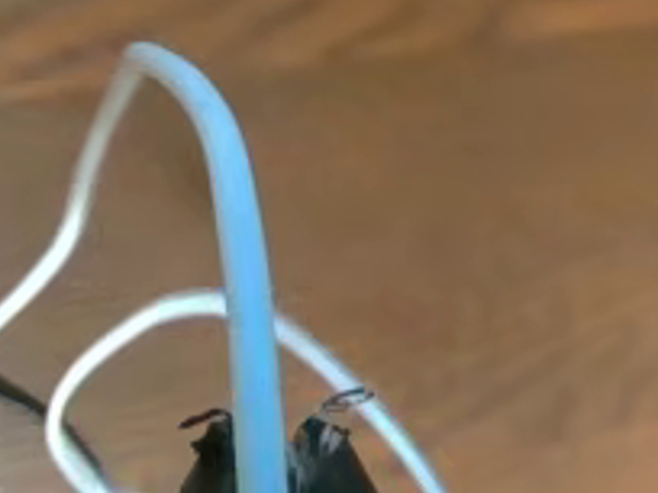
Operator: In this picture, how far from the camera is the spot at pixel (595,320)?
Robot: 48.9 cm
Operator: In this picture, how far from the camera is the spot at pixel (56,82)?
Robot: 40.9 cm
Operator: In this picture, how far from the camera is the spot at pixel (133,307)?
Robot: 42.3 cm
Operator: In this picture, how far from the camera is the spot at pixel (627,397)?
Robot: 49.6 cm
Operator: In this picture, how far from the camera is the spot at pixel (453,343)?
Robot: 46.8 cm
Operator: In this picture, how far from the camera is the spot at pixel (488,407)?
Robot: 47.5 cm
